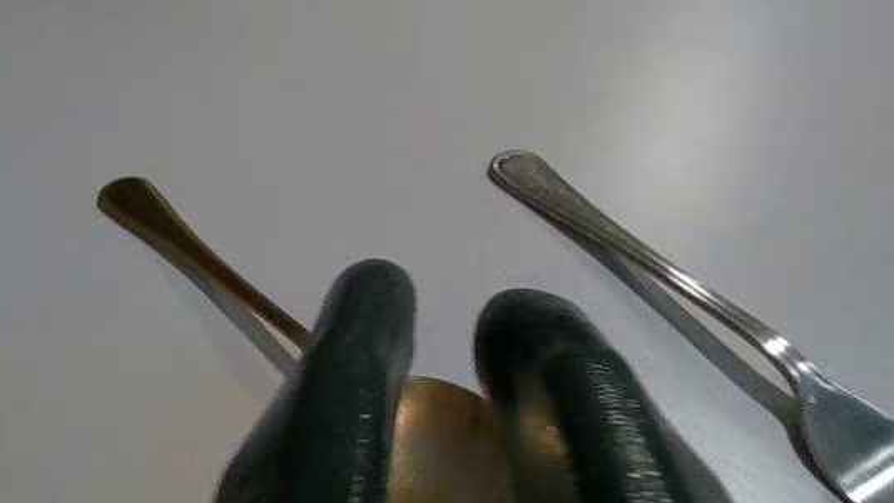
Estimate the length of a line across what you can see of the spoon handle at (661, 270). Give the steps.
Physical span ≈ 12.3 cm
Edge pixels: (495, 155), (806, 370)
Span in the image = √((806 - 495)² + (370 - 155)²) = 378 px
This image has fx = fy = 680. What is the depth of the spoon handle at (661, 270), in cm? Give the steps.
Depth = focal length · physical span / span in the image = 680 · 12.3 / 378 = 22.1 cm
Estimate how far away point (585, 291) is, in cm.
20.1
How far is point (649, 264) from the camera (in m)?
0.202
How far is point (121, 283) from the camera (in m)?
0.209
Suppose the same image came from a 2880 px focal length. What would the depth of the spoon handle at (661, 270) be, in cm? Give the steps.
Depth = focal length · physical span / span in the image = 2880 · 12.3 / 378 = 93.7 cm
